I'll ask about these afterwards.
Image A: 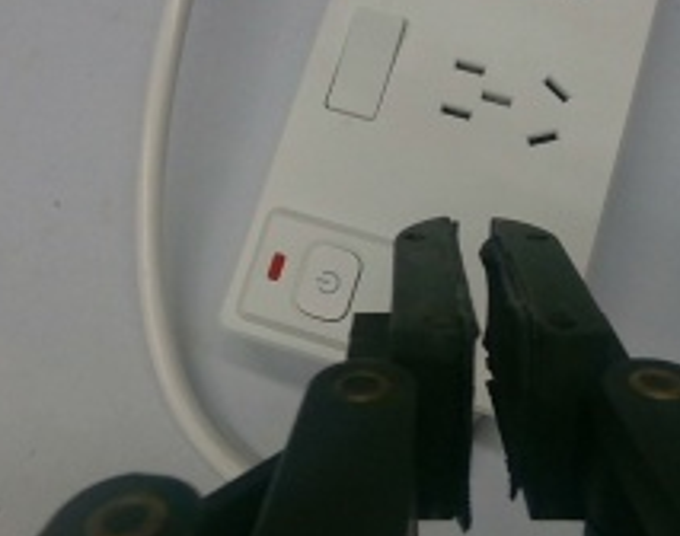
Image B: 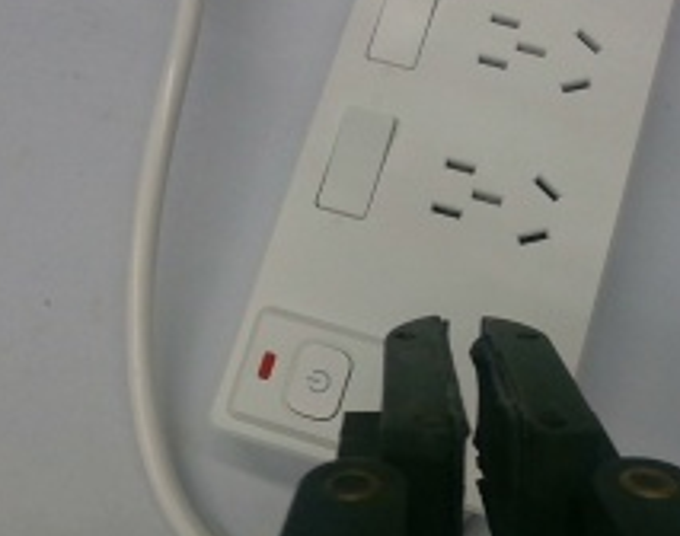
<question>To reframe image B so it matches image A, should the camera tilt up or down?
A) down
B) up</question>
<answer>A</answer>
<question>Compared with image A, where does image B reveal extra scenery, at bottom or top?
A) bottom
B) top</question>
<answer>B</answer>
